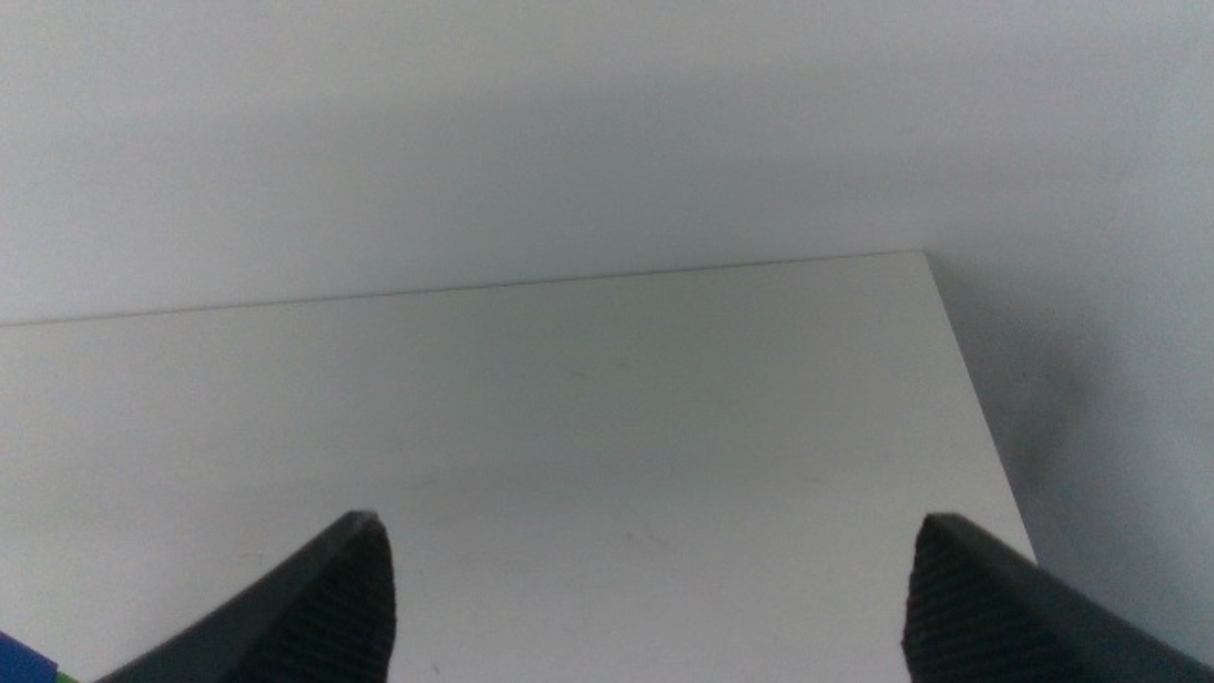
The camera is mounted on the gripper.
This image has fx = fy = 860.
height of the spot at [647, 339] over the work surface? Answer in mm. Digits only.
0
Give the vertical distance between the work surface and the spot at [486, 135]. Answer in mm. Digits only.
132
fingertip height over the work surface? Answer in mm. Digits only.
360
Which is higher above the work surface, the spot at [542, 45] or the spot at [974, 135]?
spot at [542, 45]
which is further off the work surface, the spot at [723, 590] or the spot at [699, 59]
spot at [699, 59]
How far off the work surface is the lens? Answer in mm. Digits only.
472
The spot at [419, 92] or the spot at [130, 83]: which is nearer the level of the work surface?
spot at [419, 92]
